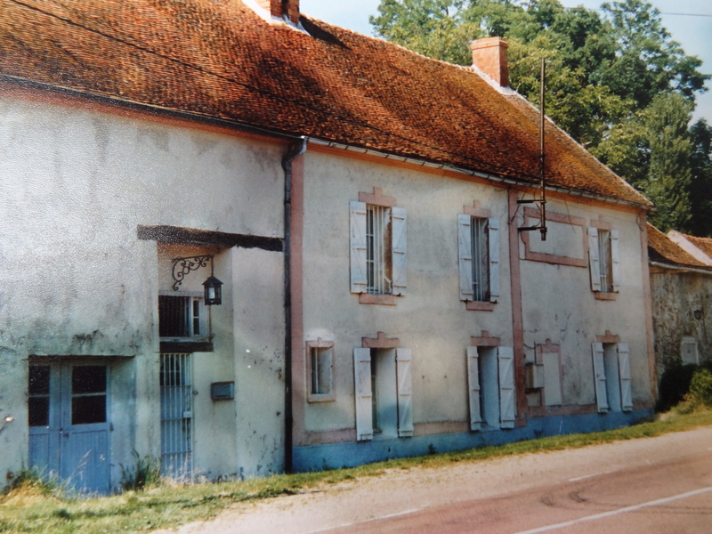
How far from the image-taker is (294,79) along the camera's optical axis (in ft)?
54.1

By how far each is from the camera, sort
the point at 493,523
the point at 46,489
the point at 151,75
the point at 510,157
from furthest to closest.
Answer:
the point at 510,157, the point at 151,75, the point at 46,489, the point at 493,523

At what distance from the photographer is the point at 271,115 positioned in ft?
47.8

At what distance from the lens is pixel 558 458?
14.9 metres

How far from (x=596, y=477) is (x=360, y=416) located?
14.2 ft

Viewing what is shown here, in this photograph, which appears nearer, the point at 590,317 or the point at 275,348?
the point at 275,348

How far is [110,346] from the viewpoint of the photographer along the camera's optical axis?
1205cm

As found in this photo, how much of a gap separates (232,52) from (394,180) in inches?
142

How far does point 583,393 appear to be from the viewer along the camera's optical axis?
812 inches

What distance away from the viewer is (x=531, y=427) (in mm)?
18891

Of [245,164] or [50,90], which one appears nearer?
[50,90]

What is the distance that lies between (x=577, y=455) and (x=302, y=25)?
33.5 ft

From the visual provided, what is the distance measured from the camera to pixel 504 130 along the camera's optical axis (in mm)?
21141

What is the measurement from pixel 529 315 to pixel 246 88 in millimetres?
8033

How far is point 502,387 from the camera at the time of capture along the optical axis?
18219 millimetres

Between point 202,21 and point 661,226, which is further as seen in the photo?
point 661,226

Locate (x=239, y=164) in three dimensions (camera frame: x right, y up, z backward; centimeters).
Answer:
(-175, 155, -1387)

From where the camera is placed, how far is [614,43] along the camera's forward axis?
2192 cm

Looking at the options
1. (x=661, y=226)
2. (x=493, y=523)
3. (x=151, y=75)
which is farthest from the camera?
(x=661, y=226)

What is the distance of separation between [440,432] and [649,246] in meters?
10.5

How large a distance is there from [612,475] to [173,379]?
6268 mm

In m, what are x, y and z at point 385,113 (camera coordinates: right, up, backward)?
(0.57, 2.94, -17.59)

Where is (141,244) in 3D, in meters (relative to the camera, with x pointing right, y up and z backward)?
(-2.91, 0.31, -12.44)
